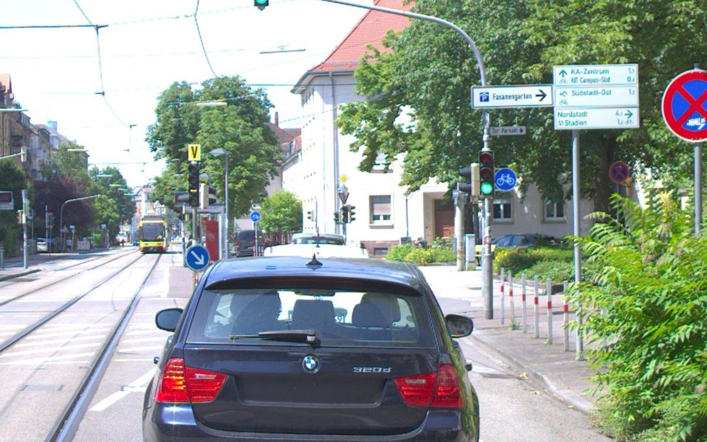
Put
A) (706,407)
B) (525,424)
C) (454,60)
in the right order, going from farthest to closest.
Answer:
(454,60), (525,424), (706,407)

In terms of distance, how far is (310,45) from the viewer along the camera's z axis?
69017mm

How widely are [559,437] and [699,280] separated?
168 cm

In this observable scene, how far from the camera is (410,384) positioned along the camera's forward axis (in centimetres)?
900

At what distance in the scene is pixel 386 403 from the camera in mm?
8994

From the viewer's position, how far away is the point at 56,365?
21.8m

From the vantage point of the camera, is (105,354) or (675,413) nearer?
(675,413)

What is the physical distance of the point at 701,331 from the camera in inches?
546

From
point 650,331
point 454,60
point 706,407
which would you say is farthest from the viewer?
point 454,60

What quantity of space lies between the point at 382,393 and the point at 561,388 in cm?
1166

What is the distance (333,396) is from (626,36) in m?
32.4

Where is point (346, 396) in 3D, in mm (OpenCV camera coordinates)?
(-31, 842, 9087)

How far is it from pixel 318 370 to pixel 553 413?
29.5ft

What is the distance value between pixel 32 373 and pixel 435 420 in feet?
41.0

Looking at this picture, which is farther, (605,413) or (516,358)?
(516,358)

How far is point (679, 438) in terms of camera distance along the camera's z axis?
13917mm

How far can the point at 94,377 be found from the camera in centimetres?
2006

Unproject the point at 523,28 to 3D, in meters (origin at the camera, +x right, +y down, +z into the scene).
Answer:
(4.63, -5.22, 51.71)

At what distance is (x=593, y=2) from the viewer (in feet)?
147

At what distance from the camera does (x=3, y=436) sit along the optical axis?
14.1 metres

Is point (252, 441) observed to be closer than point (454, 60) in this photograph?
Yes

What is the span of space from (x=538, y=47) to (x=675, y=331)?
3751 cm

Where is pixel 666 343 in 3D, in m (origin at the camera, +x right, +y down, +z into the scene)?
(2.31, 0.90, 14.01)
